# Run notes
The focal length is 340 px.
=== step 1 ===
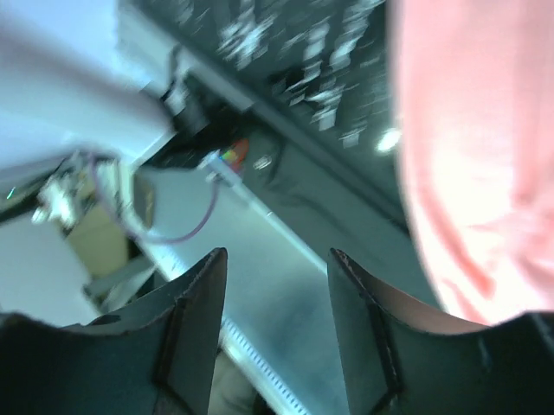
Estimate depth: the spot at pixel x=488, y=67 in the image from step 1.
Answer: 24.5 cm.
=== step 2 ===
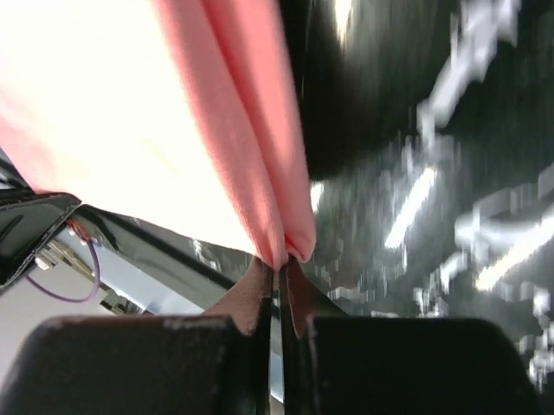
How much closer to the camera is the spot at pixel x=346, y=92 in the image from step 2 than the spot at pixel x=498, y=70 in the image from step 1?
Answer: 13.5 cm.
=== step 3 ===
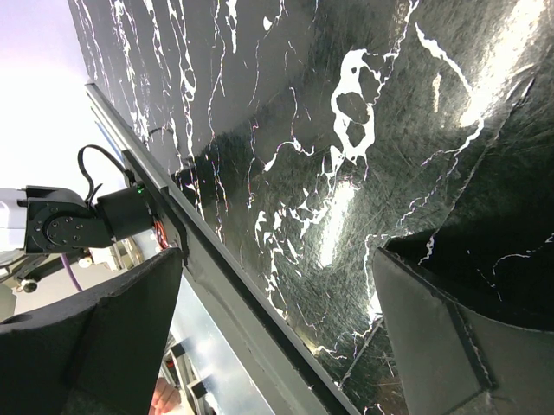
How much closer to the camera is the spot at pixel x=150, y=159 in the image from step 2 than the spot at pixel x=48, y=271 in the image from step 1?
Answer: 207.7 cm.
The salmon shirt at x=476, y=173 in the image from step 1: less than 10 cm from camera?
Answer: No.
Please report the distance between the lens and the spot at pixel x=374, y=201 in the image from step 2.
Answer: 13.7 cm.
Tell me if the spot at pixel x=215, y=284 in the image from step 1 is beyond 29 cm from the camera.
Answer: No.
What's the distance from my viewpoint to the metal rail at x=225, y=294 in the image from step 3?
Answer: 35.6 cm.
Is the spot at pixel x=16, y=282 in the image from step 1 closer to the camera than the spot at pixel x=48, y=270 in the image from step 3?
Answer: No.
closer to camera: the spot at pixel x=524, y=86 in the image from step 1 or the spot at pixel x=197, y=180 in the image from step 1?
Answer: The spot at pixel x=524, y=86 in the image from step 1.
